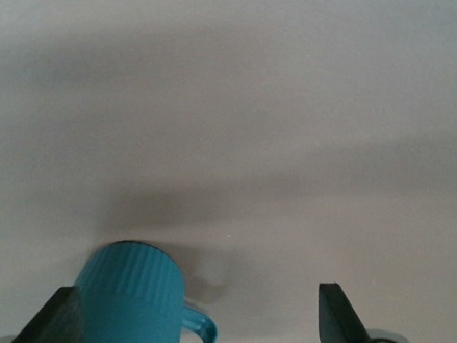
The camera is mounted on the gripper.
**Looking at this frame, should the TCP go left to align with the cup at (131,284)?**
Yep.

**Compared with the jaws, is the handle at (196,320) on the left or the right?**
Left.

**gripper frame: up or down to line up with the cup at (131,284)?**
Down.

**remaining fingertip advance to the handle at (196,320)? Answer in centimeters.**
~11.0 cm.

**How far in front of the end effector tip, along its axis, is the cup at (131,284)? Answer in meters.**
~0.061 m.

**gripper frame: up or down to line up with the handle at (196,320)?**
Down.

